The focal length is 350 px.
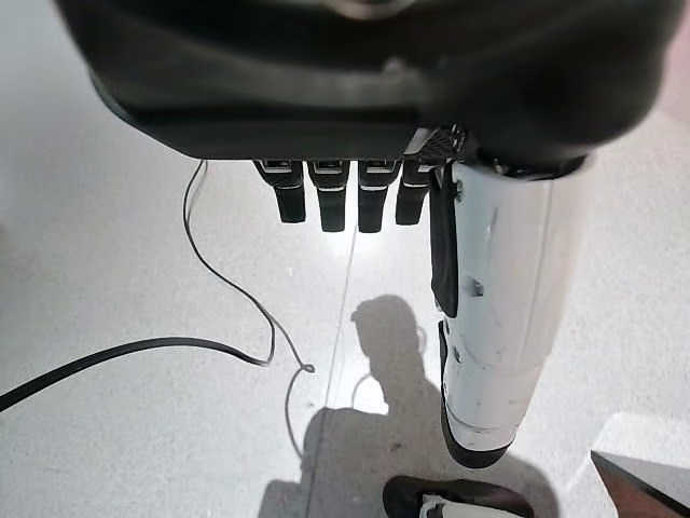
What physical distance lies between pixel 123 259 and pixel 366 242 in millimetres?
408

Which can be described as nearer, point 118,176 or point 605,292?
point 605,292

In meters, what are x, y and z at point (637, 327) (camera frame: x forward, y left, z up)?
(0.458, -0.375, -0.094)

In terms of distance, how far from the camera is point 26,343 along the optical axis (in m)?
0.54

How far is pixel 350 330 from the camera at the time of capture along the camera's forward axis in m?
0.50

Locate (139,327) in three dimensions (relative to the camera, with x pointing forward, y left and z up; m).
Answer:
(0.530, 0.328, -0.109)

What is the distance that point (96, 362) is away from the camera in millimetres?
515

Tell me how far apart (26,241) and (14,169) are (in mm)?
190

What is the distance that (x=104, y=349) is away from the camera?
1.712 feet

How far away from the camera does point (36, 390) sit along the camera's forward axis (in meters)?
0.51

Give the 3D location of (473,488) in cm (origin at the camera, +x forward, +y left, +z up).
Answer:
(39.9, -13.7, -26.6)

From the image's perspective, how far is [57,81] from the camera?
2.595 feet

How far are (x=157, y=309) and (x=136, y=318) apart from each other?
0.115ft

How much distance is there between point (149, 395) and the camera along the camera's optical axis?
1.600 feet

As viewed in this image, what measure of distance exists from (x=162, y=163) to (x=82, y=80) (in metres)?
0.36

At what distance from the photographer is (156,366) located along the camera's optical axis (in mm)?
503

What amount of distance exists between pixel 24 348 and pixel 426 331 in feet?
2.02

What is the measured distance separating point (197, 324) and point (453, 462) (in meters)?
0.40

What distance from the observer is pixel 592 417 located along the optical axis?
0.42m

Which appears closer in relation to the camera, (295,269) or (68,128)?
(295,269)

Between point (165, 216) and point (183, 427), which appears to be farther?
point (165, 216)
